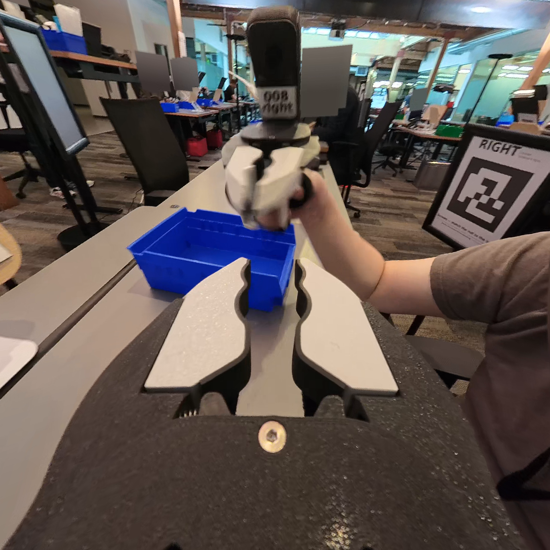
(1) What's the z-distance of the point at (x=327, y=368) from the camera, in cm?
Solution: 6.8 cm
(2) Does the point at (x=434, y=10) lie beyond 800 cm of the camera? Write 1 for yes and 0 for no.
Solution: 0
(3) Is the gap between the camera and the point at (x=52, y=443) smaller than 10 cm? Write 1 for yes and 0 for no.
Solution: 0
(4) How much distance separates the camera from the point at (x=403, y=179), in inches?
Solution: 160.0 in
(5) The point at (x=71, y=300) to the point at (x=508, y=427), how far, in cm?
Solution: 70.6 cm
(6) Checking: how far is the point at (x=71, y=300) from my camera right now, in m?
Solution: 0.442 m
